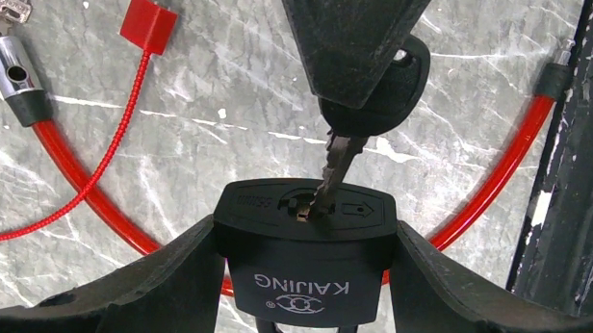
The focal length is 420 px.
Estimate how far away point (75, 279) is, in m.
0.337
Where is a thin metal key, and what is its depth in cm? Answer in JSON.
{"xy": [344, 146], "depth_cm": 11.1}
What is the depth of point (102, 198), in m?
0.319
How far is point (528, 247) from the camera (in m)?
0.349
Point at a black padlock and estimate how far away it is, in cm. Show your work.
Position in the image: (309, 266)
Edge pixels: (229, 269), (385, 269)
Apparent span = 385 − 229 = 156 px
Actual span ≈ 5.0 cm
Distance from the camera = focal length × actual span ÷ apparent span = 420 × 5.0 ÷ 156 = 13.5 cm
